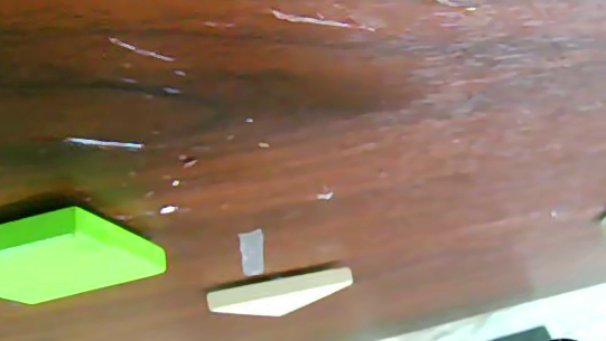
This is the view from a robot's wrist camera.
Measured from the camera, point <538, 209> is thirty centimetres away.
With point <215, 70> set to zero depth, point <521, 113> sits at five centimetres.
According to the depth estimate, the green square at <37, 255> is eighteen centimetres from the camera.
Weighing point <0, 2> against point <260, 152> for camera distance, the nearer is point <0, 2>.
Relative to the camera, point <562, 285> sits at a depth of fifty-eight centimetres.
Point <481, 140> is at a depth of twenty centimetres.
